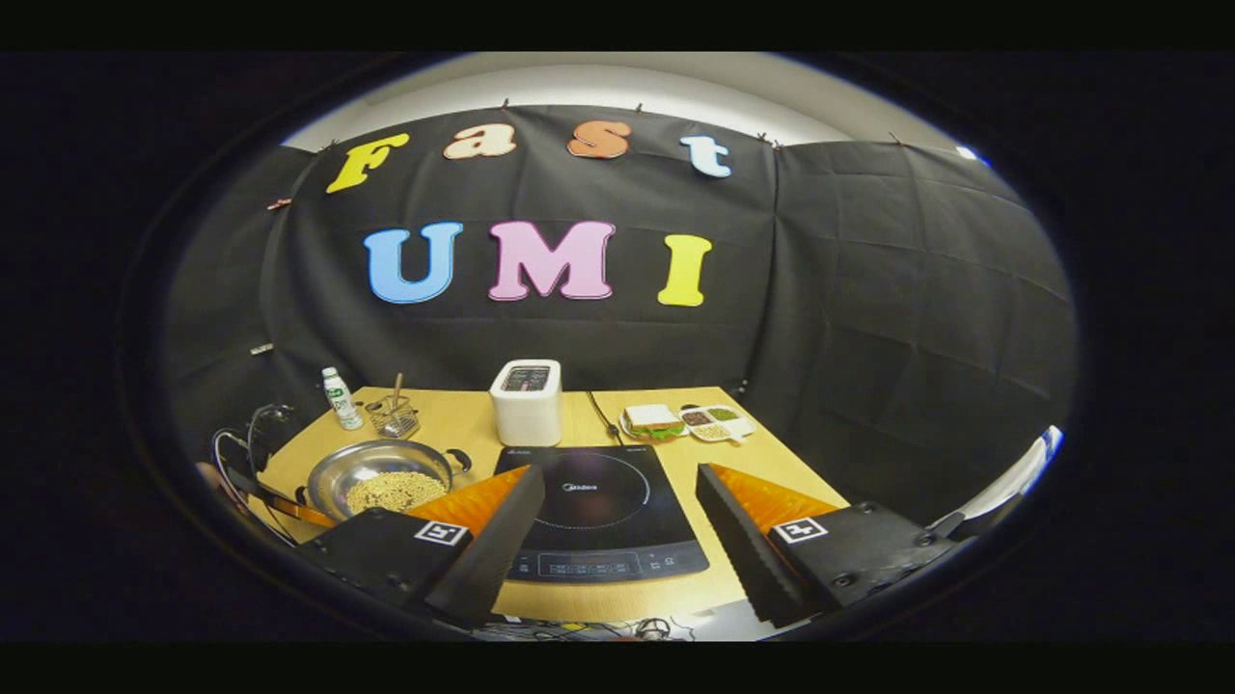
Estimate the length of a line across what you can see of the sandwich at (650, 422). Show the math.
Actual size ≈ 12.2 cm
Endpoints: (623, 424), (681, 420)
Size in the image = √((681 − 623)² + (424 − 420)²) = 58 px
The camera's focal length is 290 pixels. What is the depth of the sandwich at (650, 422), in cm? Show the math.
Depth = focal length × actual size ÷ size in the image = 290 × 12.2 ÷ 58 = 61.0 cm
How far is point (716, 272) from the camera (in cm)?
95.6
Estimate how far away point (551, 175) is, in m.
0.711
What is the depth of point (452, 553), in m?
0.056
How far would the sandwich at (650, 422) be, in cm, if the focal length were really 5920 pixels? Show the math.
Depth = focal length × actual size ÷ size in the image = 5920 × 12.2 ÷ 58 = 1245.2 cm
